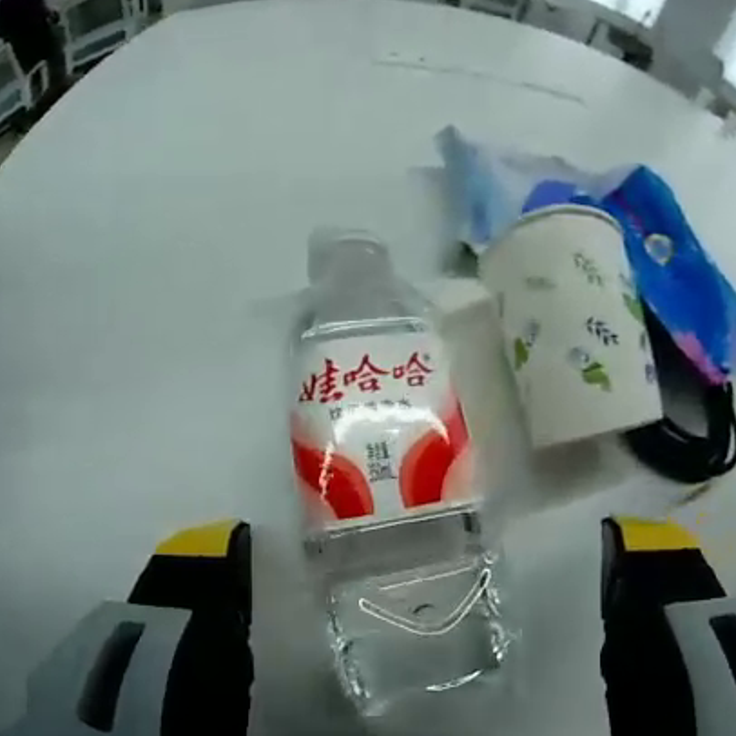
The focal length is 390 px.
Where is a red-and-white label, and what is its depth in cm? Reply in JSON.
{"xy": [383, 450], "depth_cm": 8.8}
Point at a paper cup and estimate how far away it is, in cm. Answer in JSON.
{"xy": [555, 272], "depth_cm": 12.6}
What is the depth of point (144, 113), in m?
0.24
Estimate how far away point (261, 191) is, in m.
0.20
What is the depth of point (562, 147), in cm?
29.9
